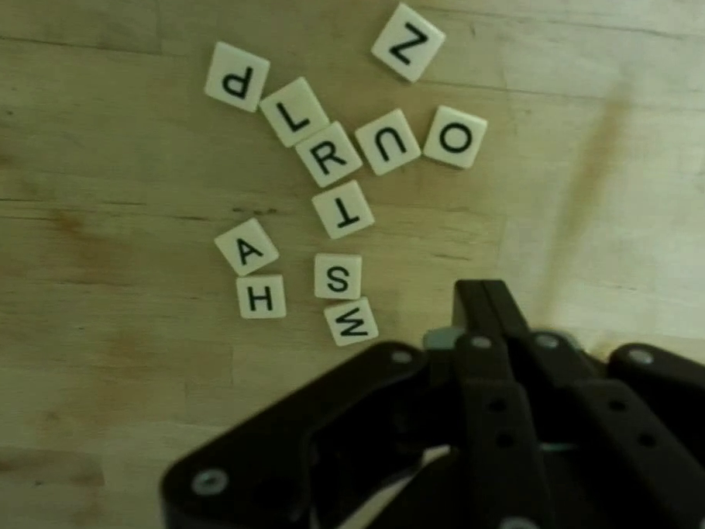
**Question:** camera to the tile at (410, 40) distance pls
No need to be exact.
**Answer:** The camera is 8 inches from the tile at (410, 40).

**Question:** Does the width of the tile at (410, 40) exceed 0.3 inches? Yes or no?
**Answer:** Yes.

